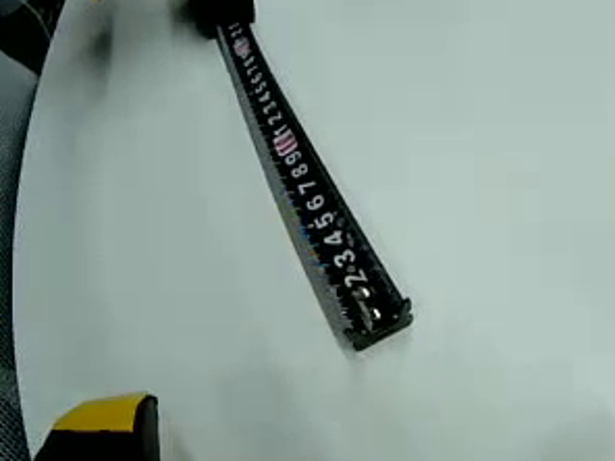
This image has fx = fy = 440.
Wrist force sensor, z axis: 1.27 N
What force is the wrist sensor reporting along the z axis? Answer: The wrist sensor reports 1.27 N along the z axis.
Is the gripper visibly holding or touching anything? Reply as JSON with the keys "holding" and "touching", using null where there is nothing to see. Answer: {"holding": null, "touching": null}
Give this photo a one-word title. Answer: Measuring
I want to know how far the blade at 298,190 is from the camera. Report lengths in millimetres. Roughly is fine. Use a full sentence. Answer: The distance between the lens and the blade at 298,190 is 191 millimeters.
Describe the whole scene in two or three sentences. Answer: A black strip printed with white numbers is pulled out across a pale, smooth surface, with a dark housing at its far end. A yellow and black part pokes in at the lower left corner. Dark grey textured material shows past the surface's curved edge on the left.
